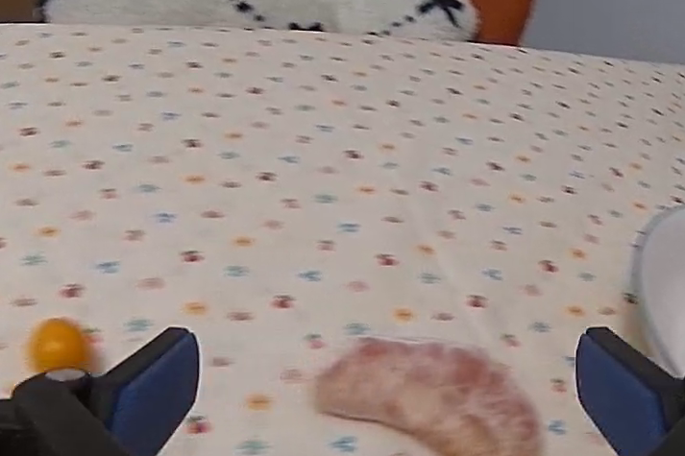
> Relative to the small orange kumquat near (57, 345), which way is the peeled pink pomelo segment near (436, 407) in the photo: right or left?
right
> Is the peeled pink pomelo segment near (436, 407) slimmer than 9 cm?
yes
